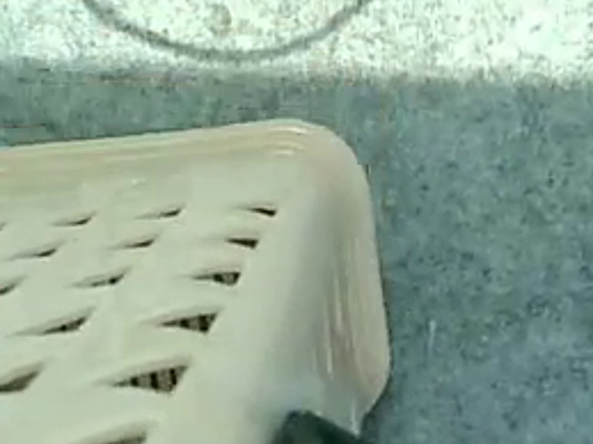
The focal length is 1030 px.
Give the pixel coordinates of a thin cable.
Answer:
(230, 53)

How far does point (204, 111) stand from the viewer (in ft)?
0.881

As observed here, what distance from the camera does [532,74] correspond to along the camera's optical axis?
10.27 inches

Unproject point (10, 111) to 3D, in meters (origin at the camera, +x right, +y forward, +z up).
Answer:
(-0.075, 0.274, 0.029)

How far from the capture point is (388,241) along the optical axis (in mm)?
260

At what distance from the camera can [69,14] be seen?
275 mm

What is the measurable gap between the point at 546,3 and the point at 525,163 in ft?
0.136

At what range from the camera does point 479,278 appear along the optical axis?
0.844 ft

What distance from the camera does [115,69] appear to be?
0.893ft

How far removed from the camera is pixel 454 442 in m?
0.254

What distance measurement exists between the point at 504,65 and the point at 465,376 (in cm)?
8.0

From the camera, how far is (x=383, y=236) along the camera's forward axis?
26.1 centimetres

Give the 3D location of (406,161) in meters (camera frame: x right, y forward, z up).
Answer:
(0.028, 0.262, 0.015)

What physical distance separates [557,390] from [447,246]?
45 mm
